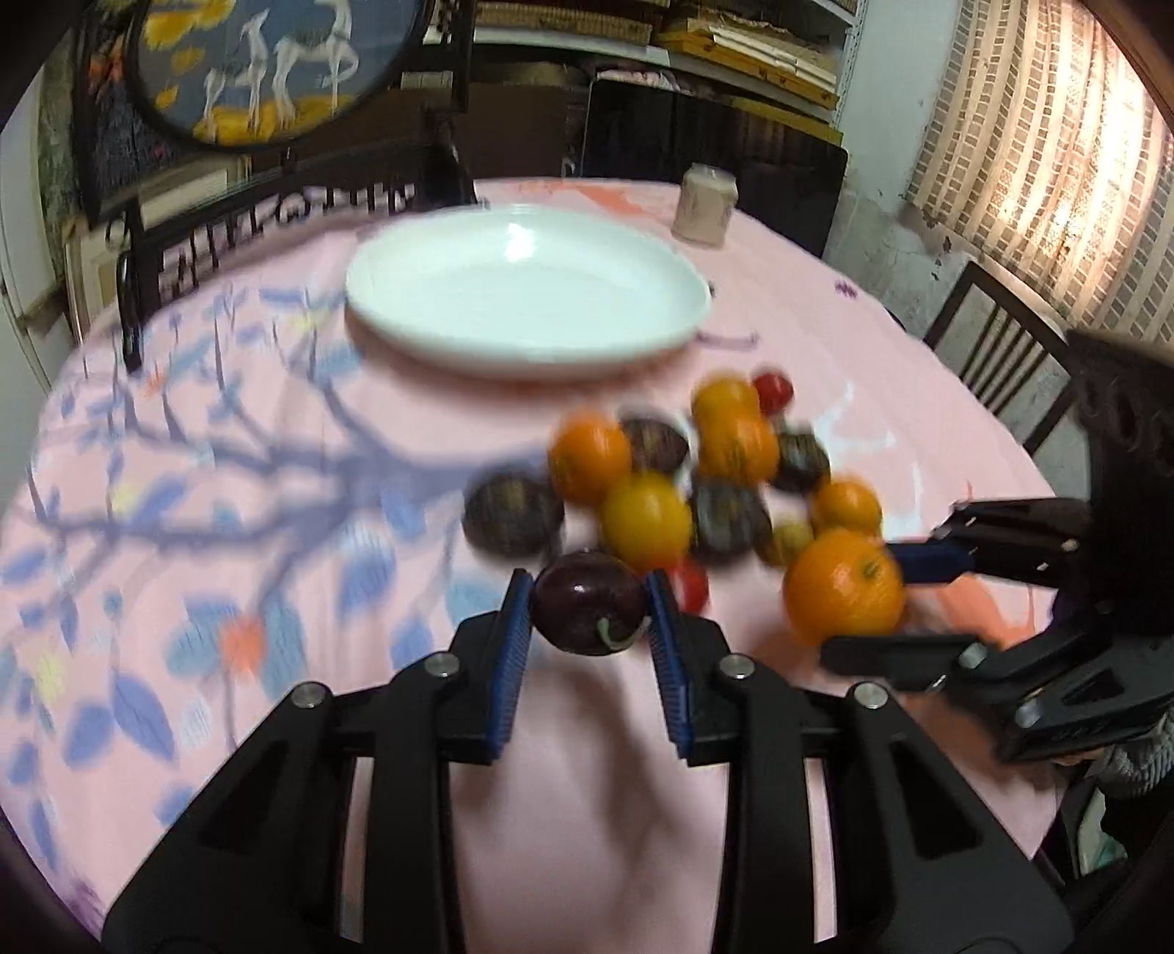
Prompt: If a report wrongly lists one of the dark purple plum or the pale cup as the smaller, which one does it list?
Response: The pale cup

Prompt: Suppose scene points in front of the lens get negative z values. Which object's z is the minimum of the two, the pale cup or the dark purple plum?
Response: The pale cup

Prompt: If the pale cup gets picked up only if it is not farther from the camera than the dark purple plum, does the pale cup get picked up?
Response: No

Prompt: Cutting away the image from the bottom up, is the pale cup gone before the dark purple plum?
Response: No

